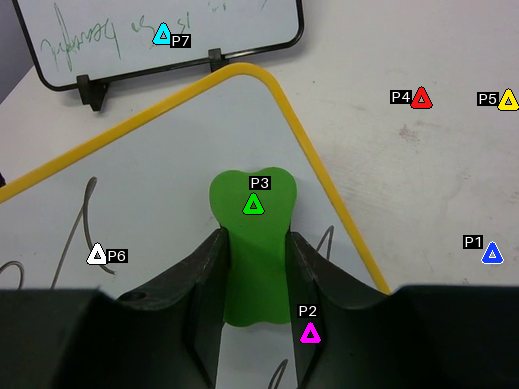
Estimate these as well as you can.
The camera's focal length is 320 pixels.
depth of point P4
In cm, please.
29.6cm
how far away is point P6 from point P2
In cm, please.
11.1cm
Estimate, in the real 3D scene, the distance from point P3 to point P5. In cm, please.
27.7cm
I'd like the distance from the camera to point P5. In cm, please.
27.9cm
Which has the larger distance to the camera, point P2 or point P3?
point P3
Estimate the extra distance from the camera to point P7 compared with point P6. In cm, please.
18.9cm
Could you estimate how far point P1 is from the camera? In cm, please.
22.9cm
